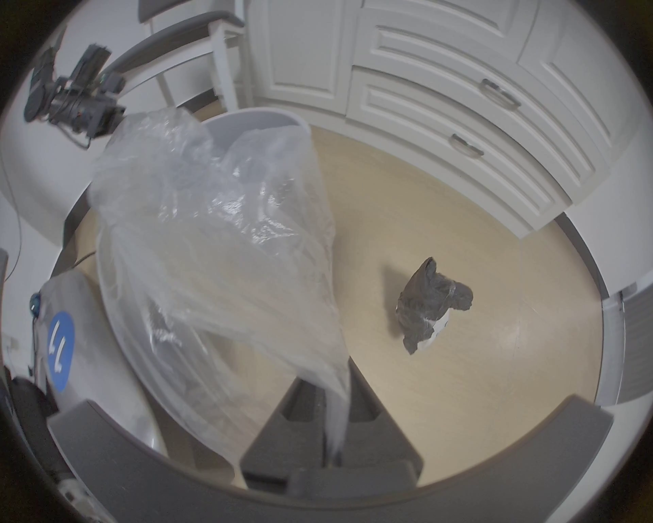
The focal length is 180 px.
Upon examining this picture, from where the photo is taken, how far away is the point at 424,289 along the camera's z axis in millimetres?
212

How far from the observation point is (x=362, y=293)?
1.160ft

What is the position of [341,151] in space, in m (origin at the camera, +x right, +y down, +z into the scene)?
(0.053, -0.377, 0.543)

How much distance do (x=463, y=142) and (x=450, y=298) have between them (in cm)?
47.9

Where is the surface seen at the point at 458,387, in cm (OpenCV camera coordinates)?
(28.7, 27.3, 27.6)

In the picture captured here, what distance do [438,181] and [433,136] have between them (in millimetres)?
162

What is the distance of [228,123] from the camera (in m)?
0.226

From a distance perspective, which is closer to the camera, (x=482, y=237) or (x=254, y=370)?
(x=254, y=370)

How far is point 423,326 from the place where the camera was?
0.237 m

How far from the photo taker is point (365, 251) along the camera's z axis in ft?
1.289

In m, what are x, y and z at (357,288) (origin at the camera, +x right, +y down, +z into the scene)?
(0.065, 0.055, 0.357)

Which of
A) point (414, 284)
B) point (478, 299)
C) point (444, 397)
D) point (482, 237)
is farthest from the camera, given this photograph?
point (482, 237)

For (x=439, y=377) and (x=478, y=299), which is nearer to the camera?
(x=439, y=377)

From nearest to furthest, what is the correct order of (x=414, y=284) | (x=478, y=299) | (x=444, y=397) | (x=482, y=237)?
(x=414, y=284)
(x=444, y=397)
(x=478, y=299)
(x=482, y=237)

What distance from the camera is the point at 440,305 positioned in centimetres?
21.4

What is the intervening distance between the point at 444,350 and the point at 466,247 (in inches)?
11.44

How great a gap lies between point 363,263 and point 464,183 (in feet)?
1.553

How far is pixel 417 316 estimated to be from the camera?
0.237m

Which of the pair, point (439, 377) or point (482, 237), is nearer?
point (439, 377)

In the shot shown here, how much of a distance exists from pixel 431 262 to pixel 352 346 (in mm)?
208

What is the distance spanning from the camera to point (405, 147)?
1.644 feet

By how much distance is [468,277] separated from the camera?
38.3 centimetres

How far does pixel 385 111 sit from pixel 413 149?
0.156 meters
